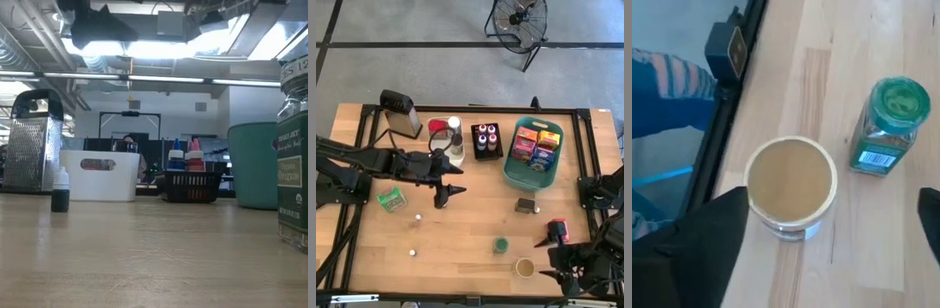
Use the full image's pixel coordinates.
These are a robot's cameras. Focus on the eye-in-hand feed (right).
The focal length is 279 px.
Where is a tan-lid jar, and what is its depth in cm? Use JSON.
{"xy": [791, 186], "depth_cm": 17.2}
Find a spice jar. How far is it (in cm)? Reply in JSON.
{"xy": [889, 127], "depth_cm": 19.9}
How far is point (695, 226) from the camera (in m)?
0.072
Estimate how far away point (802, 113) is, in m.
0.319
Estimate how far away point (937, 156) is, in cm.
30.3
